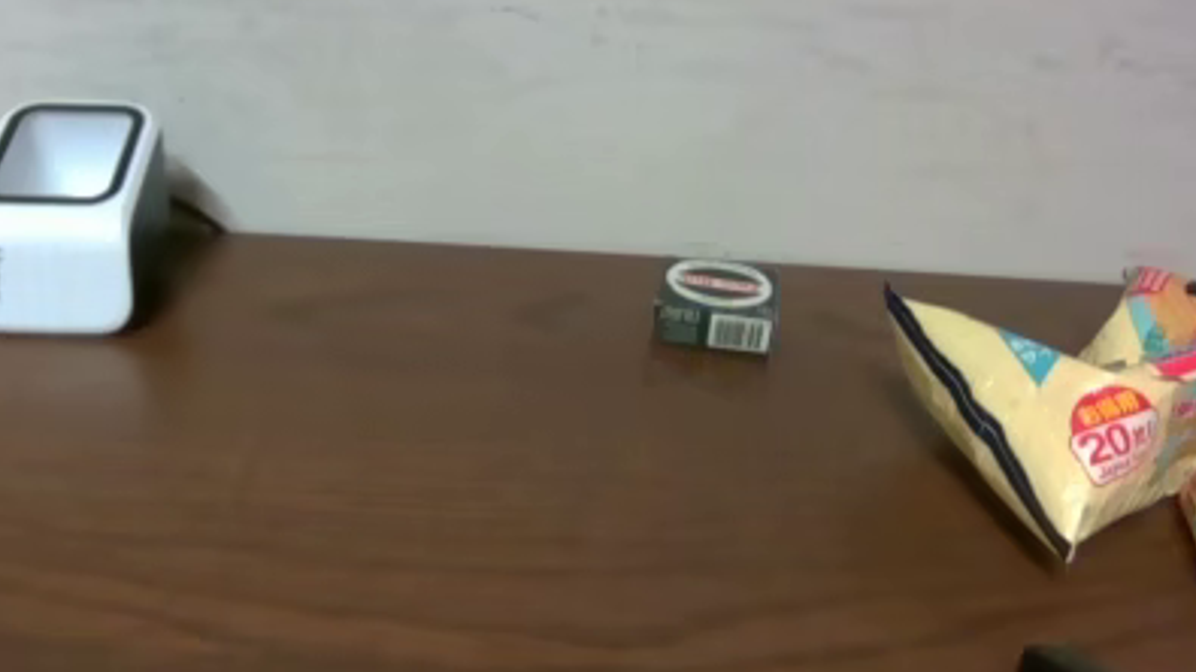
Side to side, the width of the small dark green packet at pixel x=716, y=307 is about 6.2 centimeters.
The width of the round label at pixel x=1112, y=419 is 3.1 centimeters.
